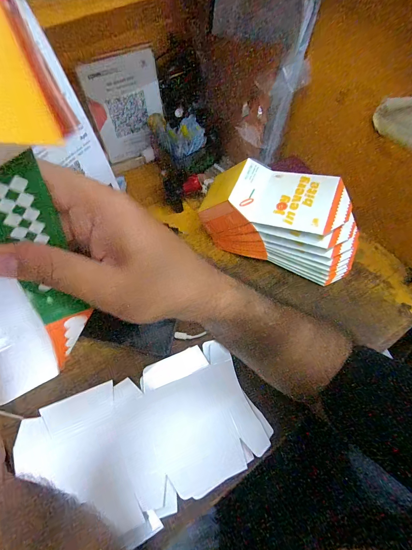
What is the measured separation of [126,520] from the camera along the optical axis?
1.166 ft

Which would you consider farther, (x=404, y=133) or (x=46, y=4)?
(x=404, y=133)

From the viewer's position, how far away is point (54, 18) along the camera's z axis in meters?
0.237

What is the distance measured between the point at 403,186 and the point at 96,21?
1.885 ft

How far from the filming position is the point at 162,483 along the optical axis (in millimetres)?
379

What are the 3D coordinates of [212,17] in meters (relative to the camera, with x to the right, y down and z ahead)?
(0.012, -0.464, 0.522)

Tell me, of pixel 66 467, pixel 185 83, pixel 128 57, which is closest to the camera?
pixel 66 467

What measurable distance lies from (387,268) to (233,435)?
39.5 centimetres

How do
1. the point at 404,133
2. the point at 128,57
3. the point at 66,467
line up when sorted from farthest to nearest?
1. the point at 128,57
2. the point at 404,133
3. the point at 66,467

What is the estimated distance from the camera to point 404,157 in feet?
1.453

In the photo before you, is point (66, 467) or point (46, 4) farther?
point (66, 467)

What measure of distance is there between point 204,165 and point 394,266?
0.414 metres

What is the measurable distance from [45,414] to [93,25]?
2.042 feet

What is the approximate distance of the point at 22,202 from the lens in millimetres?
152

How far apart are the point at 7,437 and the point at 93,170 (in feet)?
1.239

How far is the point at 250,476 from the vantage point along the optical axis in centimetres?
45.3

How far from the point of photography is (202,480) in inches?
15.04

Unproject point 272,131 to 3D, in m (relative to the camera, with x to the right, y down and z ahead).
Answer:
(0.126, -0.270, 0.546)

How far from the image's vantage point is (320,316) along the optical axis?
19.92 inches

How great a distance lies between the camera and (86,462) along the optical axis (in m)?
0.384

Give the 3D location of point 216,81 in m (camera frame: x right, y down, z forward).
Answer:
(0.020, -0.375, 0.561)

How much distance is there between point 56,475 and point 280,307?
1.370ft

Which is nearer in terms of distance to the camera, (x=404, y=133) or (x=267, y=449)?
(x=267, y=449)
